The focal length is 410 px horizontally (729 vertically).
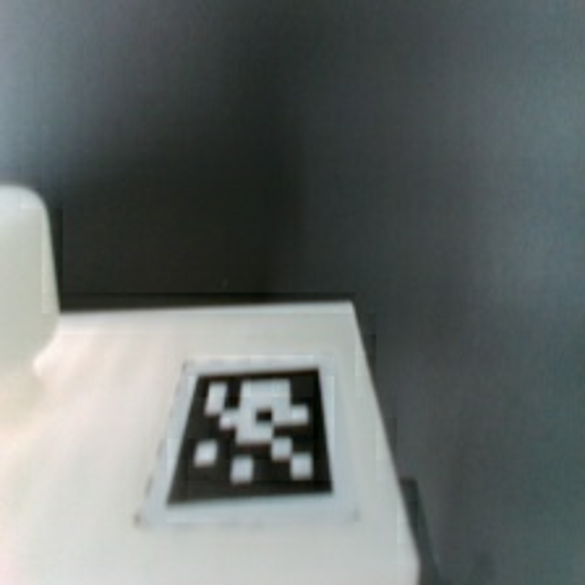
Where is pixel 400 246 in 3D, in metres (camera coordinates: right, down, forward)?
(0.027, -0.006, 0.106)

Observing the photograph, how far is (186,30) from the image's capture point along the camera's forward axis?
9.5 centimetres

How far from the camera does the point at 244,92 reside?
9.8cm

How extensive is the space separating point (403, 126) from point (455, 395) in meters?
0.045

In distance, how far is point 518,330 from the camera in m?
0.112

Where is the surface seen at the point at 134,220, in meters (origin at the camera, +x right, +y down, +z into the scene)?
(-0.040, -0.009, 0.102)

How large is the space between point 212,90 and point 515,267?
8.2 cm

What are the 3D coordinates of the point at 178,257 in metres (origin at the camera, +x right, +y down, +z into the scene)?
(-0.030, -0.004, 0.104)

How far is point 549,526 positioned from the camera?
12.3 centimetres

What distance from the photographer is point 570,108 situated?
102mm

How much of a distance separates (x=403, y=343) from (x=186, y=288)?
0.190 ft

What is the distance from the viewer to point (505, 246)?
0.108 meters

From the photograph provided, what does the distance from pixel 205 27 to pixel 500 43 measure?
6.9cm

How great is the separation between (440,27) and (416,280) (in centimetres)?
3.5

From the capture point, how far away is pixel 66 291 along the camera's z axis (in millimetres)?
104

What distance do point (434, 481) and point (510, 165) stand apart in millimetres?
53

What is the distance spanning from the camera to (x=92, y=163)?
0.324 ft

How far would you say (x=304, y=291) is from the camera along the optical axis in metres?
0.107
